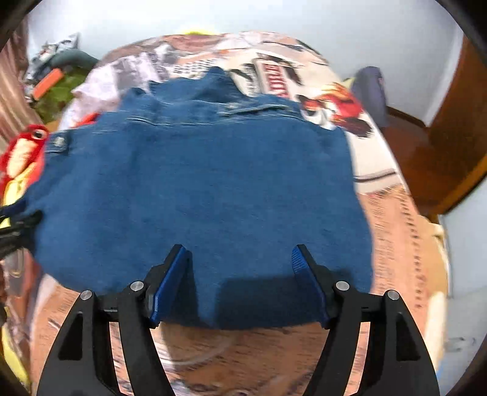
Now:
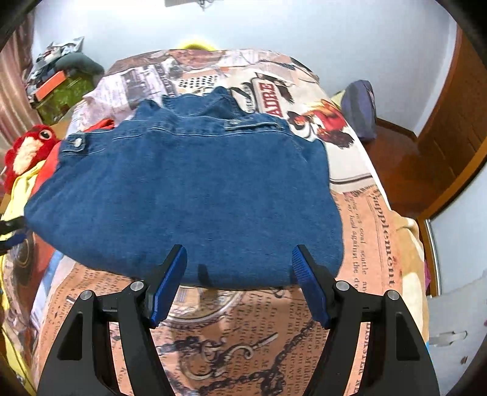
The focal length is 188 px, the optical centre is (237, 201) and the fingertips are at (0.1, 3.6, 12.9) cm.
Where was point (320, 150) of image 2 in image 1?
[339, 139]
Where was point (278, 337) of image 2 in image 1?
[283, 378]
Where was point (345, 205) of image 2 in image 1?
[368, 209]
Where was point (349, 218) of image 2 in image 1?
[374, 227]
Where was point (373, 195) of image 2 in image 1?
[400, 197]
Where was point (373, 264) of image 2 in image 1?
[401, 284]
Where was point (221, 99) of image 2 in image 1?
[216, 80]
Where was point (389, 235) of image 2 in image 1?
[418, 248]
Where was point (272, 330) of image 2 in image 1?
[276, 372]
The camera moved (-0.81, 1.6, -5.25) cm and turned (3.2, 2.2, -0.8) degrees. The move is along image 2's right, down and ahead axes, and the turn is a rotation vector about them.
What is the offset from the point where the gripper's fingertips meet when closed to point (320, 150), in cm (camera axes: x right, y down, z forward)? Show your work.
In image 1: (339, 139)
Lens distortion: too large to triangulate
Depth by eye ≈ 22.3 cm
Right of the camera ≈ 10.8 cm
Down from the camera ≈ -6.8 cm
From the fingertips = (right, down, depth) - fingertips = (10.8, -6.8, 22.3) - (0.1, 3.6, 12.9) = (10.7, -10.4, 9.4) cm
Would closing now pinch that exact spot? no
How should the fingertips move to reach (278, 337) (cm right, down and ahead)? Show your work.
In image 1: (283, 378)
Lens distortion: too large to triangulate
Depth by eye ≈ 14.0 cm
Right of the camera ≈ 3.8 cm
Down from the camera ≈ 12.9 cm
From the fingertips = (right, down, depth) - fingertips = (3.8, 12.9, 14.0) - (0.1, 3.6, 12.9) = (3.7, 9.3, 1.1) cm
Would closing now pinch that exact spot? no
